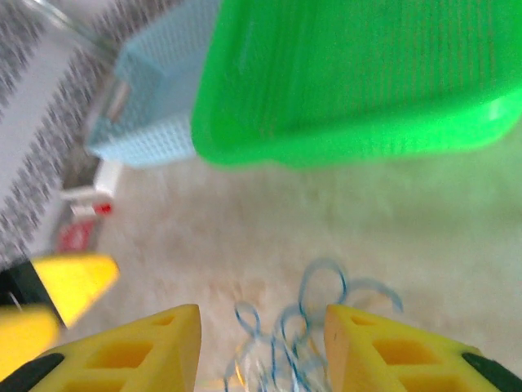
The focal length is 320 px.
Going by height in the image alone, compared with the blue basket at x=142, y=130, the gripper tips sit lower.
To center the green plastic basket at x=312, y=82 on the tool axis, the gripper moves 5.5 centimeters right and 3.7 centimeters up.
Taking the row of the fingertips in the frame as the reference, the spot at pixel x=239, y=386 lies below it.
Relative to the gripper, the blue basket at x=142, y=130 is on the left.
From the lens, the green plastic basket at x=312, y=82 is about 33.9 centimeters away.
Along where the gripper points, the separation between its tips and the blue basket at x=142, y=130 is 31.0 centimeters.
